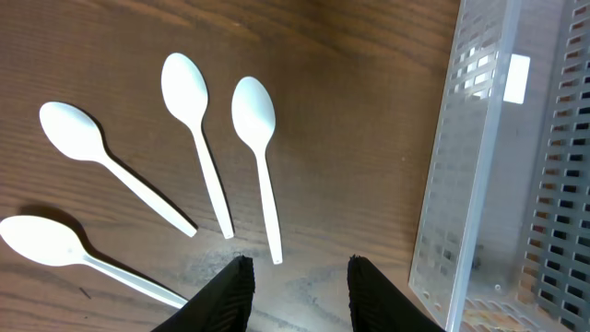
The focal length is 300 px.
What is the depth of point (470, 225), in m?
0.198
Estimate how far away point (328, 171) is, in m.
0.277
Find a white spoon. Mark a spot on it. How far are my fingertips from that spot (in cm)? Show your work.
Where the fingertips would meet: at (294, 272), depth: about 9.5 cm
White spoon: at (253, 111), depth: about 26.8 cm
Ahead = object depth - fingertip depth = 26.8 - 9.5 = 17.3 cm
Right of the fingertips: about -3.9 cm
Down from the fingertips: about -8.4 cm
Total distance = sqrt(ahead^2 + right^2 + down^2) = sqrt(17.3^2 + (-3.9)^2 + (-8.4)^2) = 19.6 cm
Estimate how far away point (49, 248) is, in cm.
25.2
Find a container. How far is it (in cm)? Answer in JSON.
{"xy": [501, 272], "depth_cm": 29.2}
